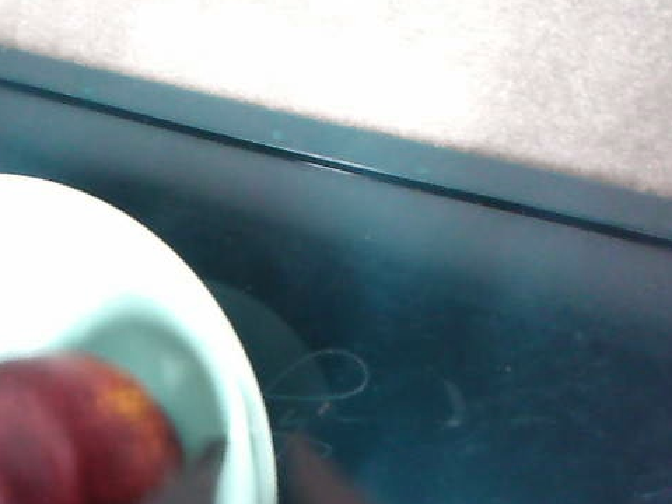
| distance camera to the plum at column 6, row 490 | 0.106 m |
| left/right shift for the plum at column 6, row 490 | Left: 0.042 m |
